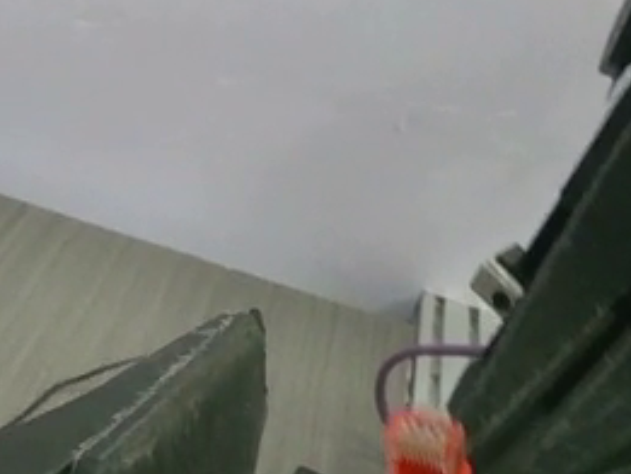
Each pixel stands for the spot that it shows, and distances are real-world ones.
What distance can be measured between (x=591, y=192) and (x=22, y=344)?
52.9cm

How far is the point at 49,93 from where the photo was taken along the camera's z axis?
0.81m

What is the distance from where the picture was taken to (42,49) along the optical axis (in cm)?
79.0

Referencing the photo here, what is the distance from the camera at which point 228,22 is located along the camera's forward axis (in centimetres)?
76.4

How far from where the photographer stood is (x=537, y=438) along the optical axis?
0.20 m

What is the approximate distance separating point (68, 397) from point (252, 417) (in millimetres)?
522

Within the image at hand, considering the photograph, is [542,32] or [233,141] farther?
[233,141]

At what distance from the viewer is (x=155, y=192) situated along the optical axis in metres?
0.83

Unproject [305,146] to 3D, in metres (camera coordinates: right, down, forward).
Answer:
(-0.004, -0.068, 0.798)

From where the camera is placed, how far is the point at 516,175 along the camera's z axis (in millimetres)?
788

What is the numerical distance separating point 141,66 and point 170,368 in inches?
26.99

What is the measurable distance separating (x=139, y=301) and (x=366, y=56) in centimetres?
23.3

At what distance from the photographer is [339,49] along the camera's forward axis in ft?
2.50

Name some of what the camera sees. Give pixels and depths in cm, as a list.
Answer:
- plug [426, 470]: 17.6 cm

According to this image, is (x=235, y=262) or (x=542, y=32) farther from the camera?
(x=235, y=262)

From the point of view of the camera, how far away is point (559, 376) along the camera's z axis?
20.4 centimetres

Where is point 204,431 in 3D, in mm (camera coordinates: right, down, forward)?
(-12, 22, 125)
